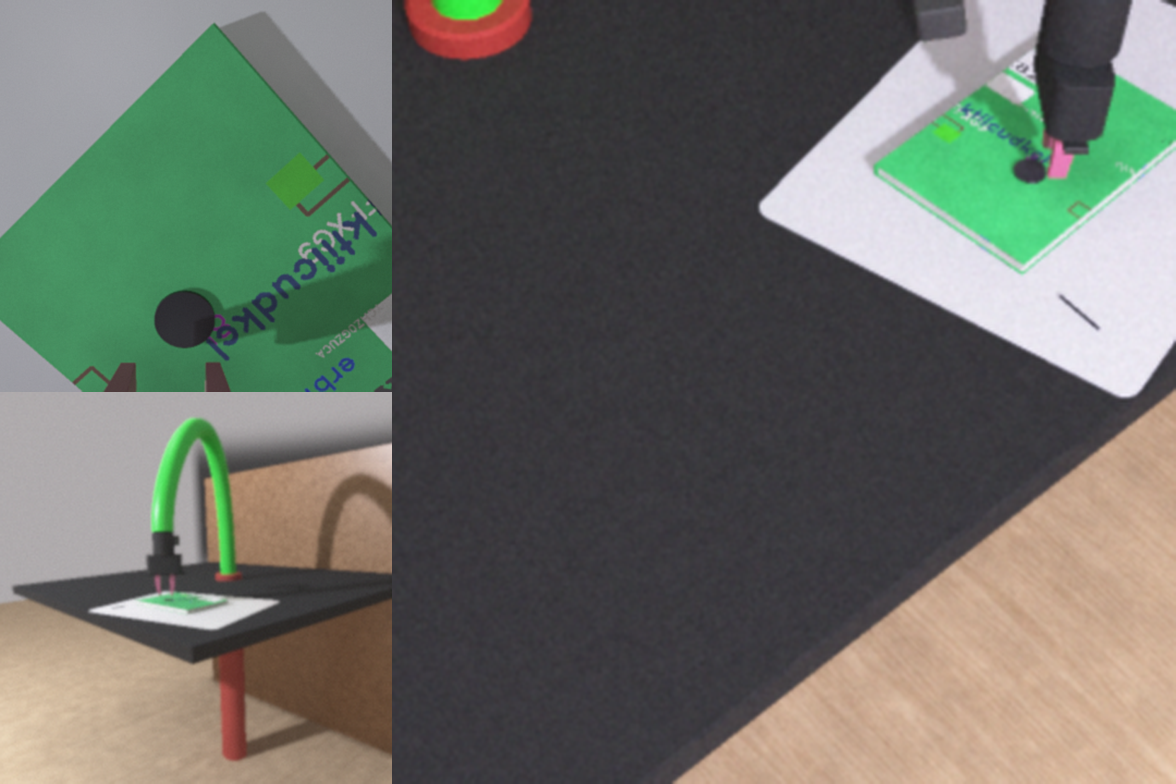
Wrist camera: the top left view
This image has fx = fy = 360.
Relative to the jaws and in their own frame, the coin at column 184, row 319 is 0.4 centimetres to the right, 1.4 centimetres up and 1.3 centimetres forward.
